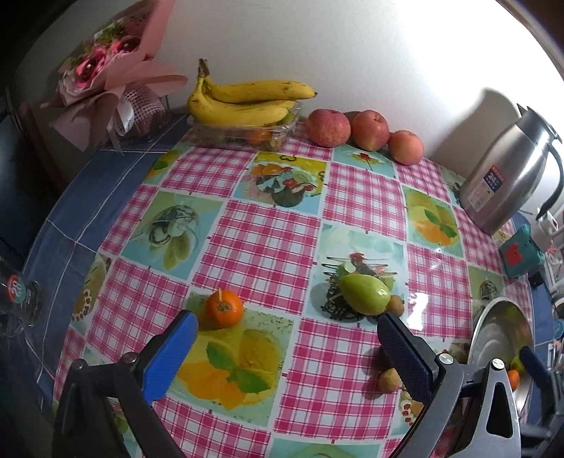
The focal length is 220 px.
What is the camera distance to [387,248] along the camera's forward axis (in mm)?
258

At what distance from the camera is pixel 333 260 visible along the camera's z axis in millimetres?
246

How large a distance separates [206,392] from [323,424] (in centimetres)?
11.8

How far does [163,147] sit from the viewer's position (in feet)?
1.119

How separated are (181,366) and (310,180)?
28.8 cm

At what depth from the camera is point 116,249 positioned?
23.0cm

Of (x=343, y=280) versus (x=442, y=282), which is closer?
(x=343, y=280)

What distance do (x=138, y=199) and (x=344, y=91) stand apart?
41.1 centimetres

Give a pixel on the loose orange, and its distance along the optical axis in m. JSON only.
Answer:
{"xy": [225, 308], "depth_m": 0.181}

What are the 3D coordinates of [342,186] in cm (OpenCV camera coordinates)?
(8.3, -9.0, 30.1)

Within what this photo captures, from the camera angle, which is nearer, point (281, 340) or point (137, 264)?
point (281, 340)

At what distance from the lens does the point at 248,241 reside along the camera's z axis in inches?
9.85

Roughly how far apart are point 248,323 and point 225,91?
355 millimetres

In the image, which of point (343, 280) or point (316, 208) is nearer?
point (343, 280)

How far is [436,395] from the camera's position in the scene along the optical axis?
4.6cm

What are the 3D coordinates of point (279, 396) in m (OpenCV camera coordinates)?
(-0.006, 0.140, 0.170)

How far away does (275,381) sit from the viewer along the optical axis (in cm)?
17.8

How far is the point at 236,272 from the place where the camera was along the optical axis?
23.1cm
